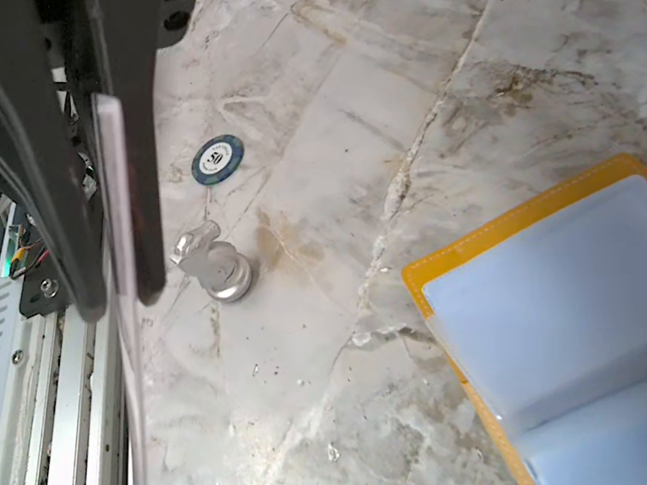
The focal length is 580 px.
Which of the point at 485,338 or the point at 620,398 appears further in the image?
the point at 485,338

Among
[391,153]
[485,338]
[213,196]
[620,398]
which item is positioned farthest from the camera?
[213,196]

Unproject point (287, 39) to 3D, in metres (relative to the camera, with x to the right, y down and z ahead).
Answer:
(-0.029, -0.143, 0.438)

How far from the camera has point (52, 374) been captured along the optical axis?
14.05 inches

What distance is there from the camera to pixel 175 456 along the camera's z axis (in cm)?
29.8

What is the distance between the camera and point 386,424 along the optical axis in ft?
0.899

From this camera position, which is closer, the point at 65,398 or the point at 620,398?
the point at 620,398

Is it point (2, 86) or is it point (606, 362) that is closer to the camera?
point (2, 86)

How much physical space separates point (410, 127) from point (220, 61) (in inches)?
7.22

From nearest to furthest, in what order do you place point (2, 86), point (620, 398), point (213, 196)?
point (2, 86), point (620, 398), point (213, 196)

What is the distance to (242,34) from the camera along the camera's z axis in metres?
0.465

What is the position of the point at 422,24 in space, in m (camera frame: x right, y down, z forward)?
(0.057, -0.129, 0.392)

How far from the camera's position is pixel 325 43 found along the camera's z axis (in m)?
0.417

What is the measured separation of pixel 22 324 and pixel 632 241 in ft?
1.162

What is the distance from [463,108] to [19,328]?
0.320 m

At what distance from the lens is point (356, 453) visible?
0.271 m

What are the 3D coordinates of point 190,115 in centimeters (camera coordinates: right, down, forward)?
(-10.4, -9.3, 43.9)

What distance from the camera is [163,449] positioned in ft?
0.989

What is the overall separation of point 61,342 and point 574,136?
0.318 meters

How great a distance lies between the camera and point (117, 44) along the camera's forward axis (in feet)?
0.316

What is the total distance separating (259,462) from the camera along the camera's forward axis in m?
0.281

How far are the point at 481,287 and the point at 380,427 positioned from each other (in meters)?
0.071

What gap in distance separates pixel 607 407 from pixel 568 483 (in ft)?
0.093
